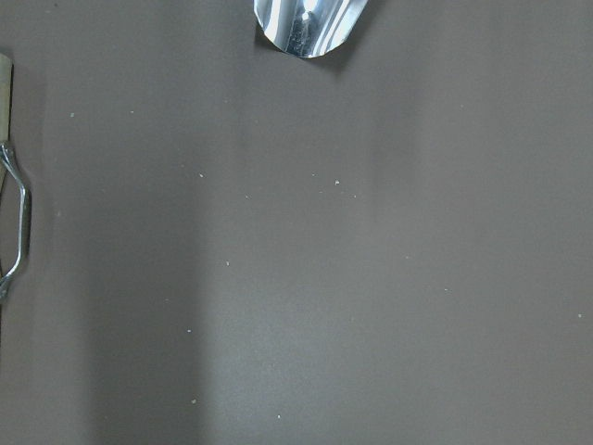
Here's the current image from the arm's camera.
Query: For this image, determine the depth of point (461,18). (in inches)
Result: 12.8 inches
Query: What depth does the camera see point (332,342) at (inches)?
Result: 13.3 inches
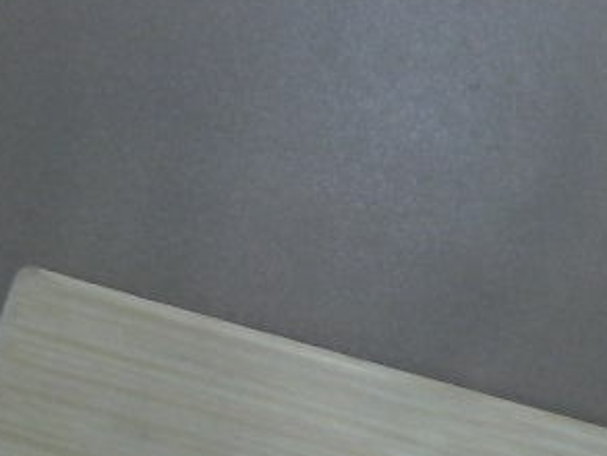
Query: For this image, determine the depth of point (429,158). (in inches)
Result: 9.4 inches
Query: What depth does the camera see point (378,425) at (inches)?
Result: 7.6 inches
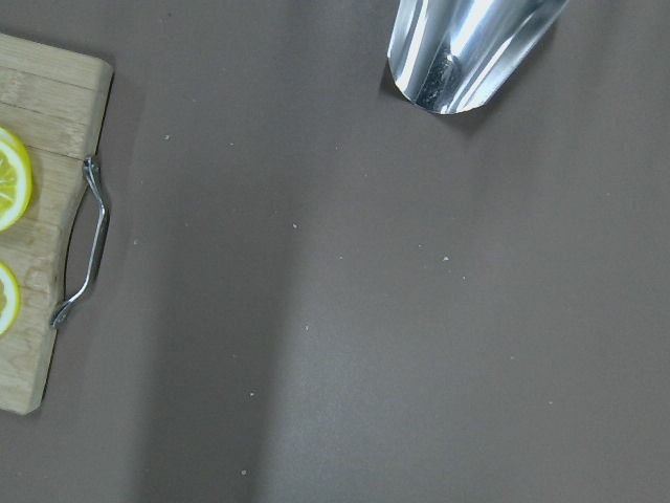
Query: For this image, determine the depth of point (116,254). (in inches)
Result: 13.0 inches
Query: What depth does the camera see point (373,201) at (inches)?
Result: 12.7 inches
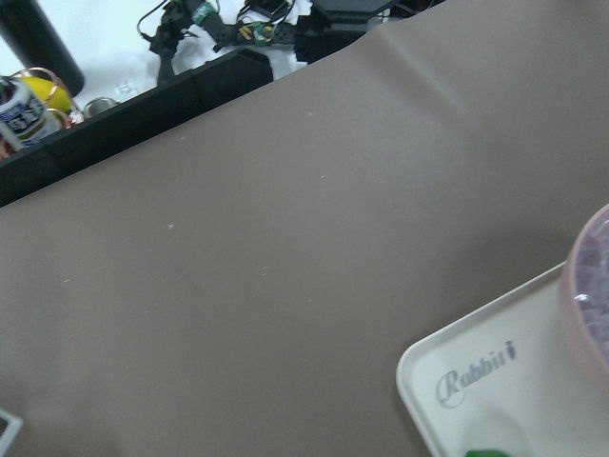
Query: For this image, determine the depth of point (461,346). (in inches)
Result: 16.4 inches
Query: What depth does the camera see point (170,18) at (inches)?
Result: 29.5 inches
